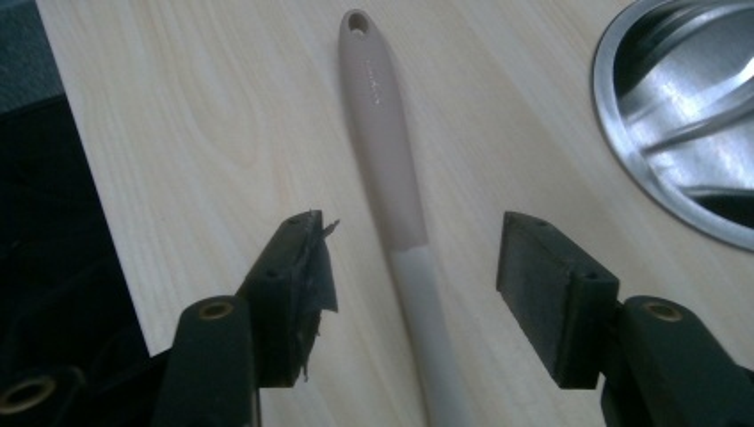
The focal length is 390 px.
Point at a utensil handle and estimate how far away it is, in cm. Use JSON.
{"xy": [388, 169], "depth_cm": 16.7}
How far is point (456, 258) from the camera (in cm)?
15.6
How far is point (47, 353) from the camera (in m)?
0.199
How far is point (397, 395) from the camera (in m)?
0.141
